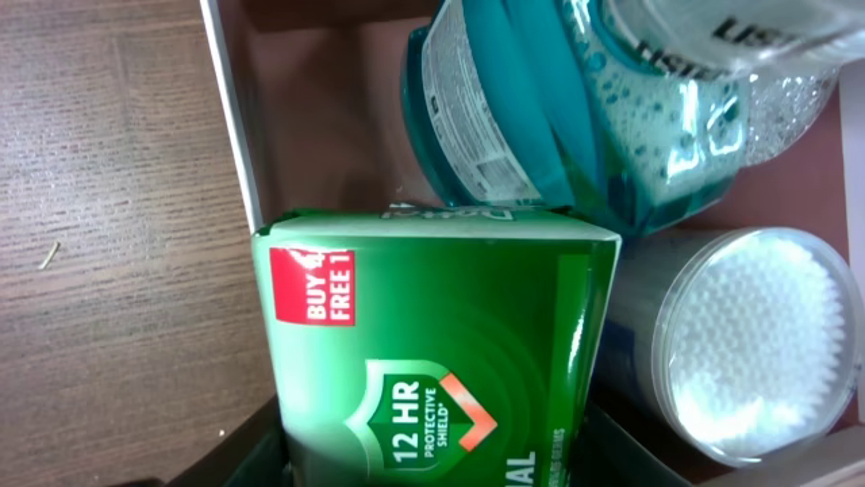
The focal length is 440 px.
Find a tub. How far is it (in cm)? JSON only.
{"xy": [757, 340], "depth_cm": 14.3}
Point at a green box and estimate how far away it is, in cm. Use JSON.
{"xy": [433, 353], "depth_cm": 6.4}
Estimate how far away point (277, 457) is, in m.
0.074
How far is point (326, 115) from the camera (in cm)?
18.7
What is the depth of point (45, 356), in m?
0.172
